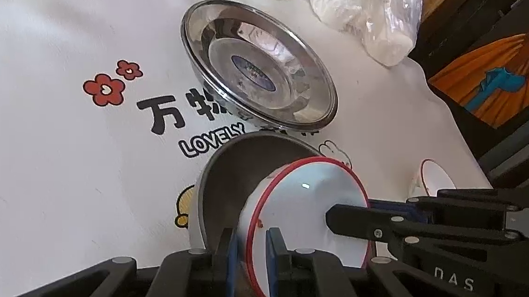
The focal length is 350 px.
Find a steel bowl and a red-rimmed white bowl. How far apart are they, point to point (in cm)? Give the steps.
Steel bowl: at (249, 60), depth: about 33.9 cm
Red-rimmed white bowl: at (293, 199), depth: about 18.4 cm
Offset across the image: about 12.0 cm
Depth offset = 33.9 - 18.4 = 15.5 cm
Straight-line distance = sqrt(offset across the image^2 + depth offset^2) = sqrt(12.0^2 + 15.5^2) = 19.6 cm
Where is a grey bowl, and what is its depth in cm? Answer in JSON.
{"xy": [234, 171], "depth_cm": 19.3}
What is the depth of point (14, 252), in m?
0.148
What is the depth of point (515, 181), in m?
2.011
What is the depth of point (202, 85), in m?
0.296
